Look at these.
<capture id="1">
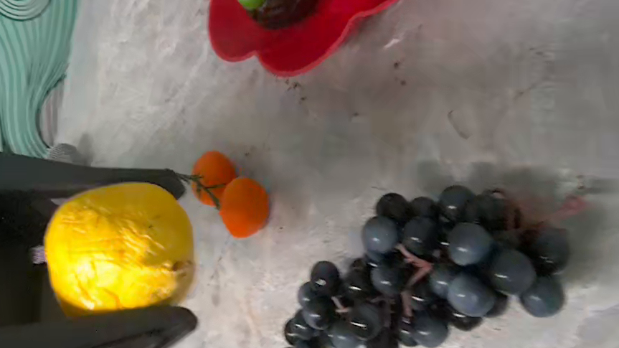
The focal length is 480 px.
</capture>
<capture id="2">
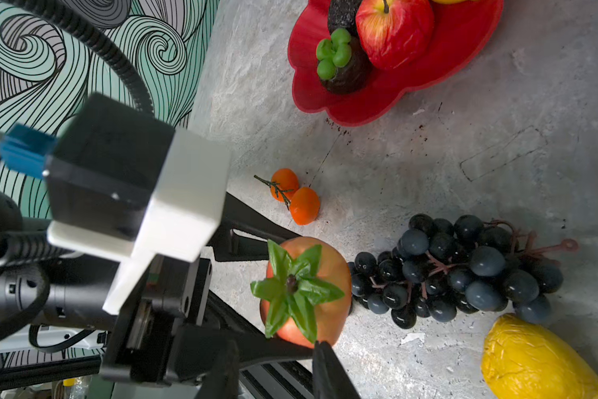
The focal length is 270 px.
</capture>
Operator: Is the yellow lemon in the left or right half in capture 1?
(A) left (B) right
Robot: A
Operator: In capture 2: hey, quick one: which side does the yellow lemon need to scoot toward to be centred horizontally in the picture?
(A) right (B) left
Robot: B
